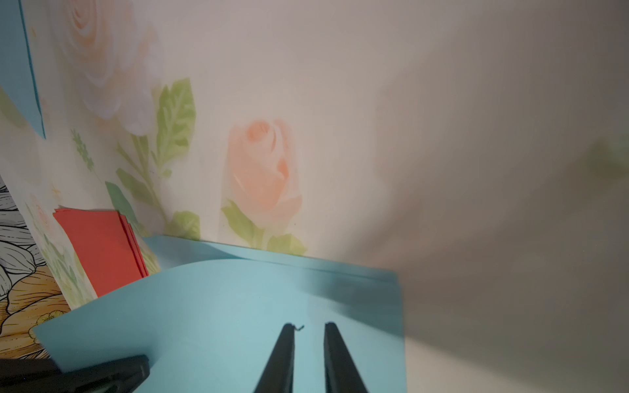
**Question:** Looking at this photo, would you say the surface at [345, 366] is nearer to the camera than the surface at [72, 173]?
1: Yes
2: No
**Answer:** 1

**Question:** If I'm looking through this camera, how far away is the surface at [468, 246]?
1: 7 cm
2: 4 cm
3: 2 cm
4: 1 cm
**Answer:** 1

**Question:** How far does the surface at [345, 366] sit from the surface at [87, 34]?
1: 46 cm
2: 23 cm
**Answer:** 2

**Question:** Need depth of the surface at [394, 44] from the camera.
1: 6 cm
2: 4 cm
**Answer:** 1

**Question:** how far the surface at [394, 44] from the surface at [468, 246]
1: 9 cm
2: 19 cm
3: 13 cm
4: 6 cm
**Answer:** 4

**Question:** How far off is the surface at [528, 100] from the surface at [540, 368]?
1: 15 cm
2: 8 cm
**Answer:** 2

